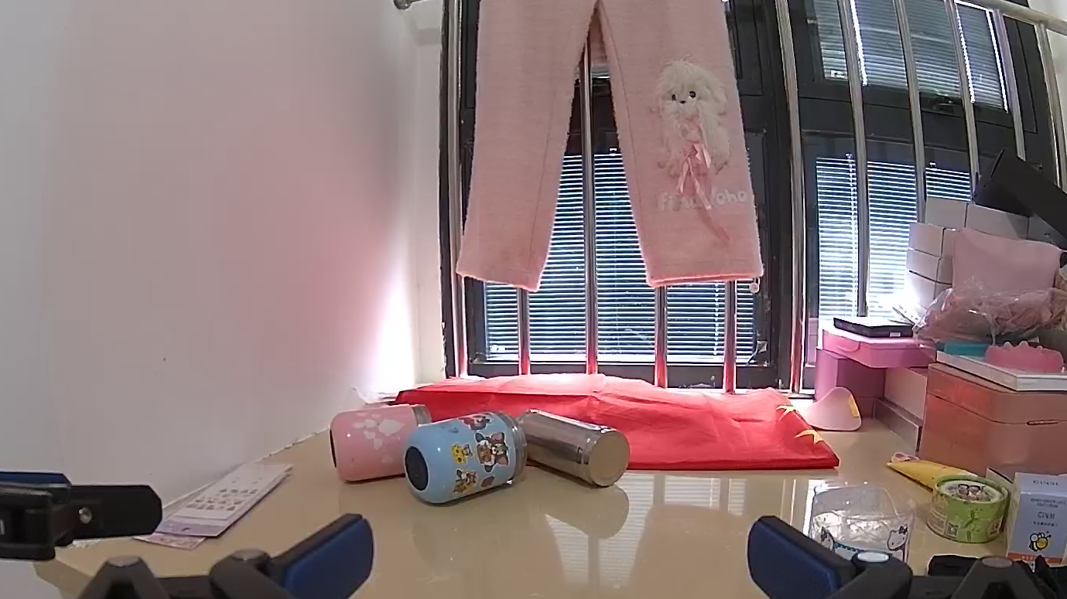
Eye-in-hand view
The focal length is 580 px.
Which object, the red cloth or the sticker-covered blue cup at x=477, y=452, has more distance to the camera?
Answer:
The red cloth.
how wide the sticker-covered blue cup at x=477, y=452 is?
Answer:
8.0 centimeters.
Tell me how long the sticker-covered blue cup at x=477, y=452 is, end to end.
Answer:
13.2 centimeters.
